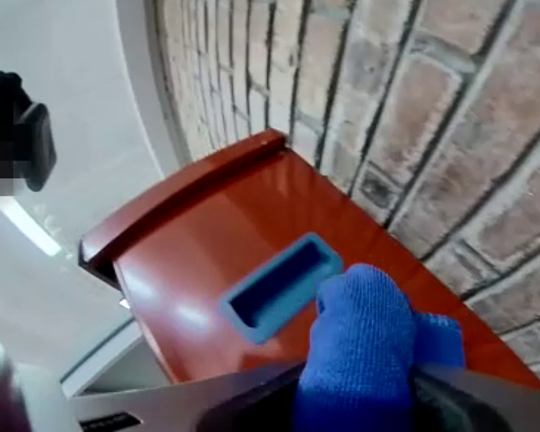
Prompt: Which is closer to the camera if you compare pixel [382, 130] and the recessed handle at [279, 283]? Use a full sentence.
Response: Of pixel [382, 130] and the recessed handle at [279, 283], the shallower in depth is the recessed handle at [279, 283].

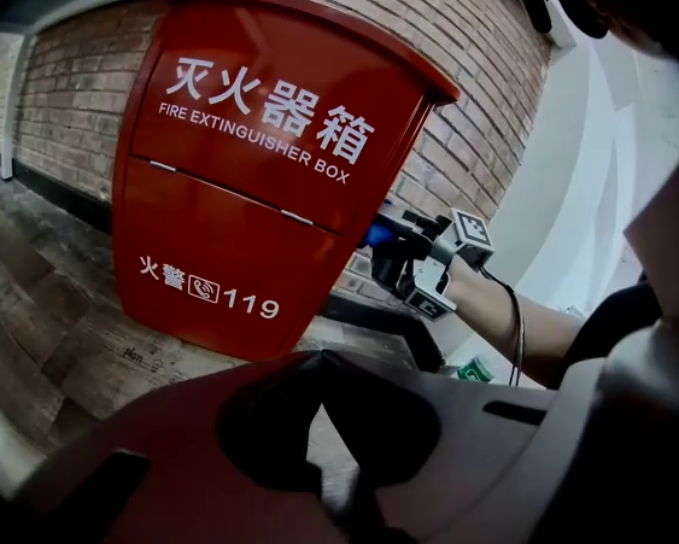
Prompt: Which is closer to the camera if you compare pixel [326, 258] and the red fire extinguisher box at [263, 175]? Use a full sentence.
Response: Of pixel [326, 258] and the red fire extinguisher box at [263, 175], the shallower in depth is the red fire extinguisher box at [263, 175].

